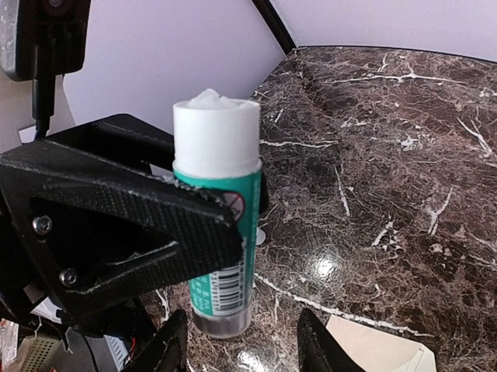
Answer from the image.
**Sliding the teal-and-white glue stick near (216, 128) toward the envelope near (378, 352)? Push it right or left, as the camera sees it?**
right

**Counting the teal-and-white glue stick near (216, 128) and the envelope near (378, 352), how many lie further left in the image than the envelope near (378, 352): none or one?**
one

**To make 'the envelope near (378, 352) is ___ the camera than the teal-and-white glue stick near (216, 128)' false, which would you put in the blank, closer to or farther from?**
closer to

